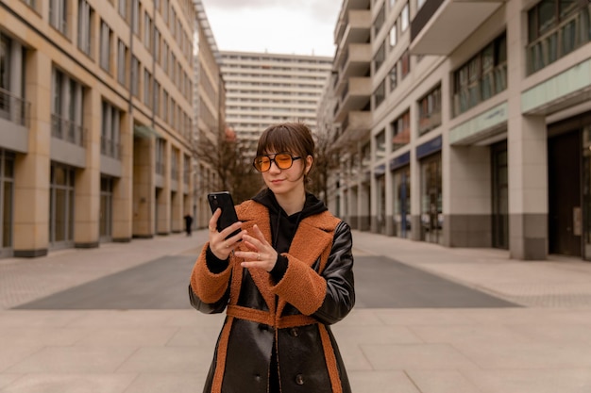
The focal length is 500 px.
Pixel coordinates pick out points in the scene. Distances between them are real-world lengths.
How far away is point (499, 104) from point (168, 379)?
15569 mm

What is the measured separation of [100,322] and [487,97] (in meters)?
15.9

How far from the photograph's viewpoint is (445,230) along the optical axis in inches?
861

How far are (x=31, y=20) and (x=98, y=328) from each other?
13899 mm

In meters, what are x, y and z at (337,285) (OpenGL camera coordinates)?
(0.14, -0.30, -1.68)

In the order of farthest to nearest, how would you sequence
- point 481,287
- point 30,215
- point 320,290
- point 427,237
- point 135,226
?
point 135,226
point 427,237
point 30,215
point 481,287
point 320,290

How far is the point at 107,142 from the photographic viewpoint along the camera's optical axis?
2498cm

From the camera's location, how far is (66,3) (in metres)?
19.7

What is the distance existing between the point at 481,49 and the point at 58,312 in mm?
17342

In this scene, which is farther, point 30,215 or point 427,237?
point 427,237

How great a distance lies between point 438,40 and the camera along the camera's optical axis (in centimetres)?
1988

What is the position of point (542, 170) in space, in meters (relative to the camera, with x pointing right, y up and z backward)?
(7.70, 0.82, -15.53)

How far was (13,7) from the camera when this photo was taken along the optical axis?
15281mm

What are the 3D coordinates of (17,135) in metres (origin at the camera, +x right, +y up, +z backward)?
(-8.76, 1.93, -15.69)

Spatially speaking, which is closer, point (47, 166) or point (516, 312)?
point (516, 312)

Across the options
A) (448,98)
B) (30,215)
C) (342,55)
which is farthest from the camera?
(342,55)

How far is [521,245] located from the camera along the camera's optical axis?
1554 cm

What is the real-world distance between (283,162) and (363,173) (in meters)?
38.2

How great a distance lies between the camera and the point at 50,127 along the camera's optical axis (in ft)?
58.3

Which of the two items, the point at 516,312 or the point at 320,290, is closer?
the point at 320,290

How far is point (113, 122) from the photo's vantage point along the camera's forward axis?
86.4ft

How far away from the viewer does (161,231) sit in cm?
3594

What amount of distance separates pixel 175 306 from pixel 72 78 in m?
16.0
